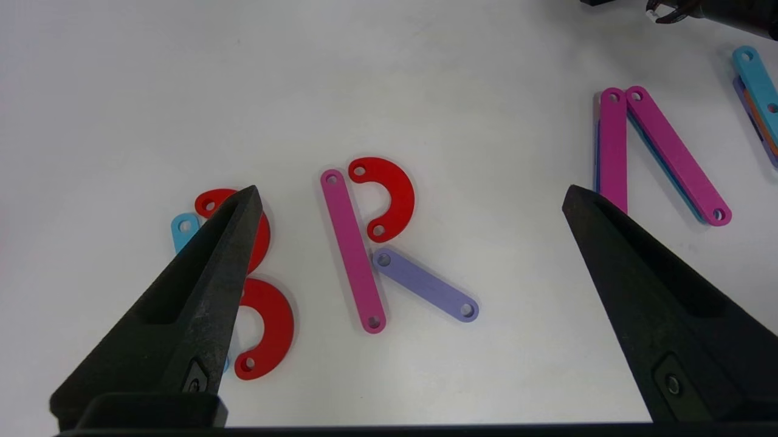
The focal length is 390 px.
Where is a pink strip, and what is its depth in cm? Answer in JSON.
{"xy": [333, 182], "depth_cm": 31.4}
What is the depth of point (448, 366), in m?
0.282
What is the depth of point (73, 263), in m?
0.299
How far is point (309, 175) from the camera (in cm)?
31.6
